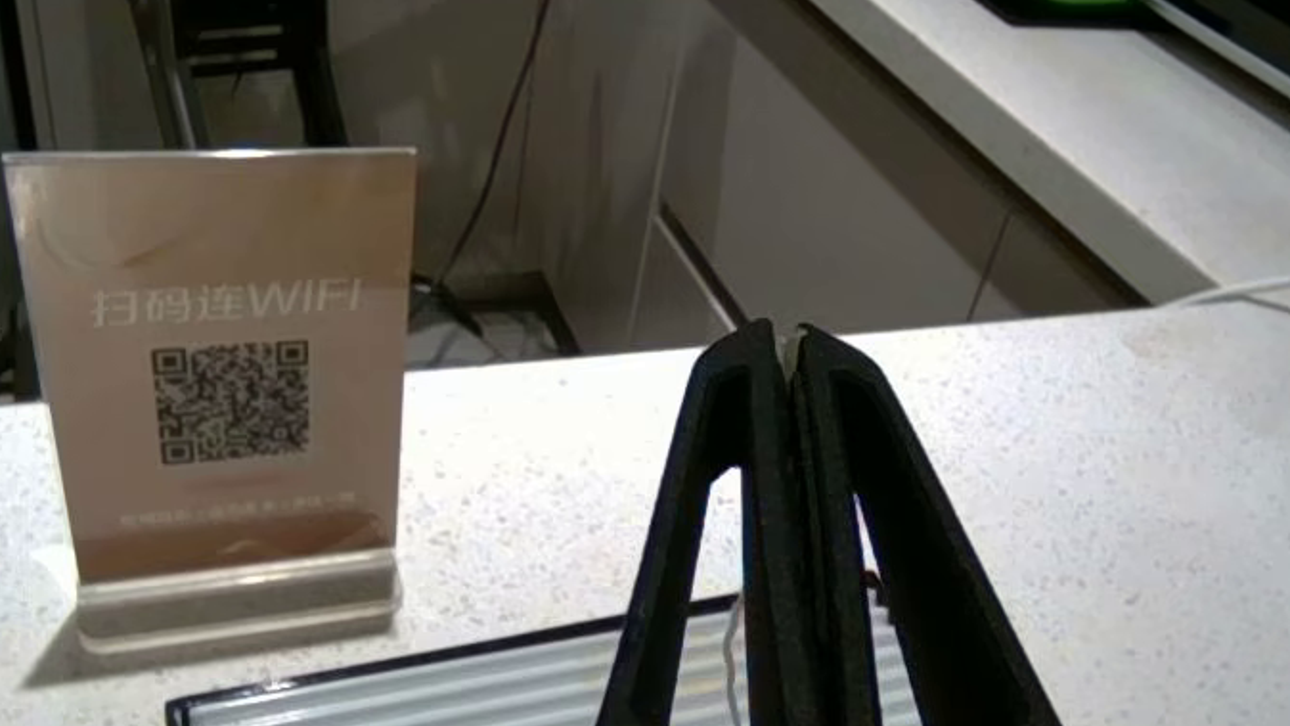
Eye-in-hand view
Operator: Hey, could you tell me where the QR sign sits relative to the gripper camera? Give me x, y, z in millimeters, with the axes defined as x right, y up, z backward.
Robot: (-133, 16, -365)
